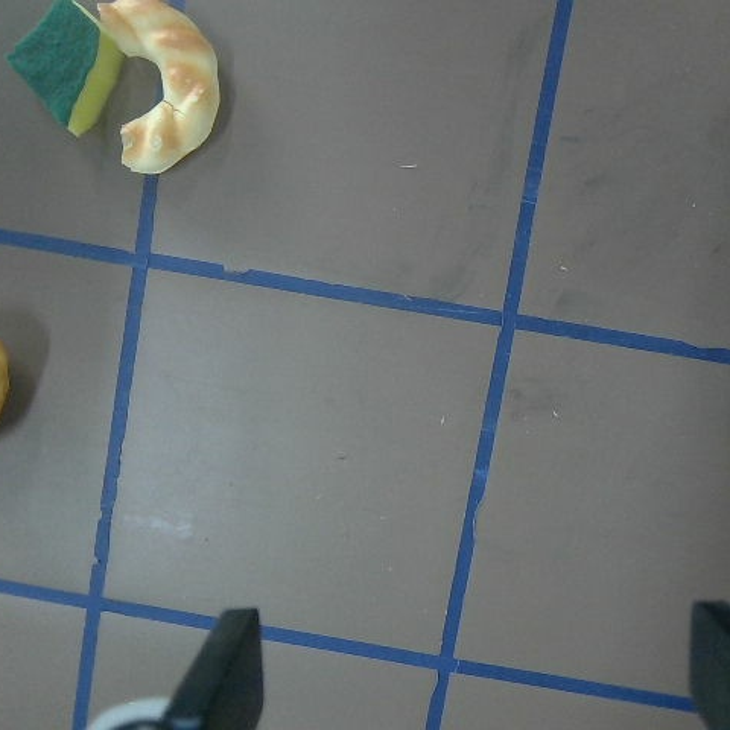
> If I'm the end effector, what's the offset to the tan croissant seen at (151,31) from my fingertips? Give it in centimeters. A rough figure will do.
18 cm to the left, 23 cm up, 29 cm forward
